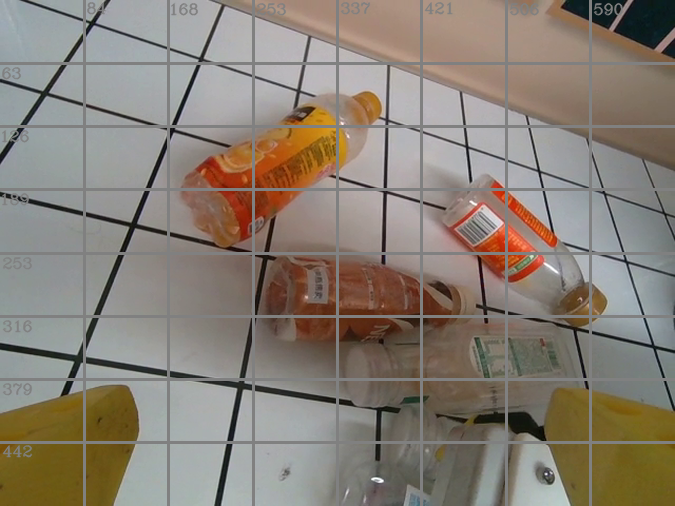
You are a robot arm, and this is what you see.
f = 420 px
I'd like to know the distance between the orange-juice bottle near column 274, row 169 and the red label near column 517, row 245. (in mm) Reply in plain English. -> Going straight from the orange-juice bottle near column 274, row 169 to the red label near column 517, row 245 covers 211 millimeters.
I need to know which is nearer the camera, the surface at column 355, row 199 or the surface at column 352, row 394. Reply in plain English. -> Measured from the camera, the closer of the surface at column 355, row 199 and the surface at column 352, row 394 is the surface at column 352, row 394.
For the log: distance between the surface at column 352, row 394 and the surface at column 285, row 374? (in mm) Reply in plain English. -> Measured in 3D, the distance from the surface at column 352, row 394 to the surface at column 285, row 374 is 48 millimeters.
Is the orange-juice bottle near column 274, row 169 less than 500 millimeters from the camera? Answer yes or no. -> yes
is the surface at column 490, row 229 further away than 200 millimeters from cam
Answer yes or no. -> yes
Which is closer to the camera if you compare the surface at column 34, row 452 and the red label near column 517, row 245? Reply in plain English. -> Between the red label near column 517, row 245 and the surface at column 34, row 452, the nearer to the camera turns out to be the surface at column 34, row 452.
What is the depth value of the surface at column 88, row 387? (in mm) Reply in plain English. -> The surface at column 88, row 387 has a depth from the camera of 248 millimeters.
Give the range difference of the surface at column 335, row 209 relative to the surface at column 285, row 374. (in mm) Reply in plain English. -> How much farther the surface at column 335, row 209 is than the surface at column 285, row 374 from the camera: 84 millimeters.
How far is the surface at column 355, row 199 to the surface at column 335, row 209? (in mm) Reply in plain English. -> The Euclidean distance from the surface at column 355, row 199 to the surface at column 335, row 209 measures 25 millimeters.
